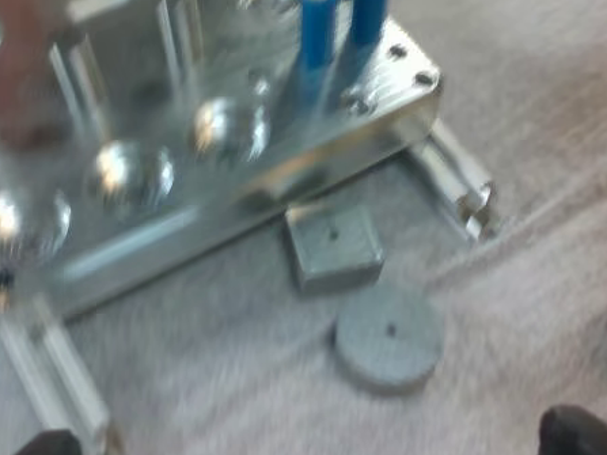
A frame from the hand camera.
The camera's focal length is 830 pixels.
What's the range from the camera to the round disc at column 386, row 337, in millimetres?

Maybe 376mm.

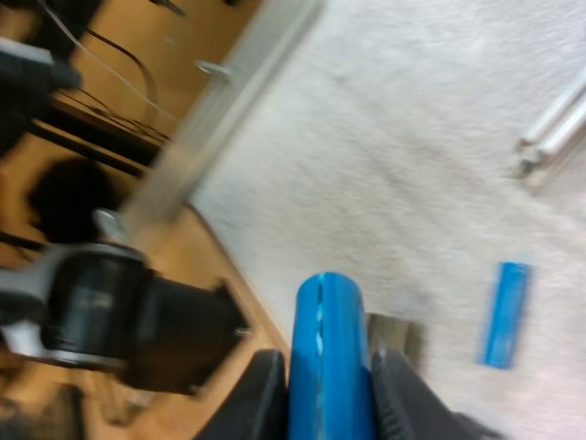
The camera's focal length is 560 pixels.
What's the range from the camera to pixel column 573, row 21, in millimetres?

Maybe 382mm.

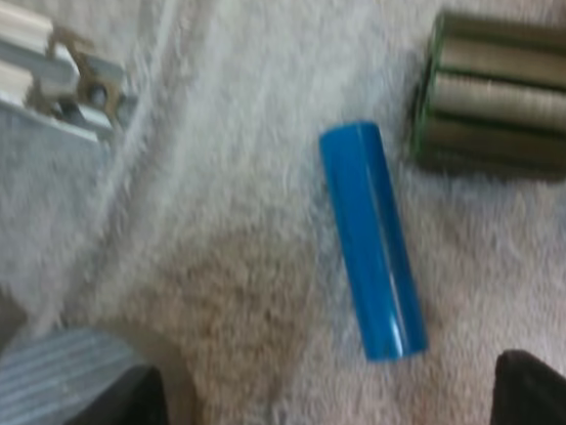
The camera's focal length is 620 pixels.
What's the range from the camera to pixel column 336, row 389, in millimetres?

Maybe 181mm.

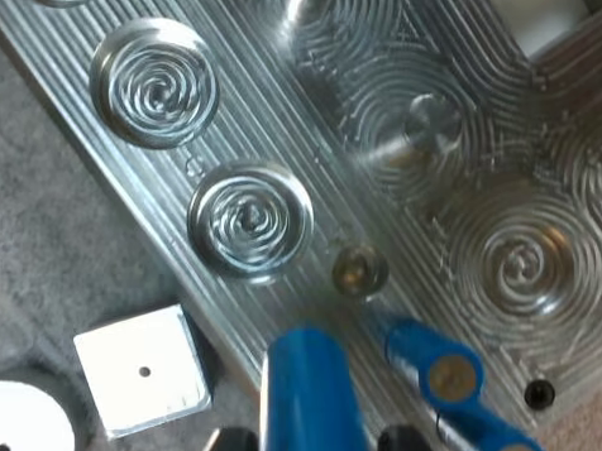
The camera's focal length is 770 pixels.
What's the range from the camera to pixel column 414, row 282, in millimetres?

Maybe 253mm.

